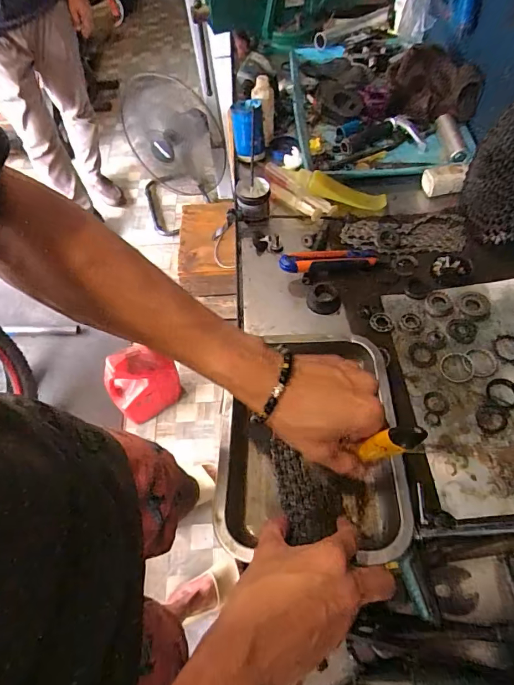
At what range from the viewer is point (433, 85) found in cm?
73.5

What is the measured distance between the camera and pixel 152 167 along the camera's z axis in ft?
7.002

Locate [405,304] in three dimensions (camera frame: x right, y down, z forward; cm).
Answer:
(20.7, -5.3, 58.2)

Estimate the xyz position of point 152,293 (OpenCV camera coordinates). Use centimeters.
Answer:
(-8.1, -3.8, 31.9)

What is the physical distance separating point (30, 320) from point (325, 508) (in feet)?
5.761

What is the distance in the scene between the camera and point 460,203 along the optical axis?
649 mm

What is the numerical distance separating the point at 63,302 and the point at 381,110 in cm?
71.4

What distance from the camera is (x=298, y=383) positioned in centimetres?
32.9

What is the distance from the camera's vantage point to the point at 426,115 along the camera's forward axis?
75.4 cm

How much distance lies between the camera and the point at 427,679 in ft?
1.128

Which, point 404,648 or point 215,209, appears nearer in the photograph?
point 404,648

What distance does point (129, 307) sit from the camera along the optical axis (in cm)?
31.4

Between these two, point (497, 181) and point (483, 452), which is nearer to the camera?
point (483, 452)

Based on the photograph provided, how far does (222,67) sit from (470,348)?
1.278m

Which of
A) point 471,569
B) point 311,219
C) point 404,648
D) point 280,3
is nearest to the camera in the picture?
point 404,648

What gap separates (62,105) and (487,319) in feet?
6.291

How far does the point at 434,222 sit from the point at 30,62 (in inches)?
62.68

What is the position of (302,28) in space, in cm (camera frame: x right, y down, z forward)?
(10.9, -75.0, 99.2)

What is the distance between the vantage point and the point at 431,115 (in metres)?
0.751

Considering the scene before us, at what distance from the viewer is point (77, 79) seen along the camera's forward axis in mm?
1673

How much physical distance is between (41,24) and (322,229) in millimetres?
1455

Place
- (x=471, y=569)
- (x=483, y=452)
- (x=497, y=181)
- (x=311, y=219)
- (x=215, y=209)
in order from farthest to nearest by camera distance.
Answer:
(x=215, y=209)
(x=311, y=219)
(x=497, y=181)
(x=483, y=452)
(x=471, y=569)
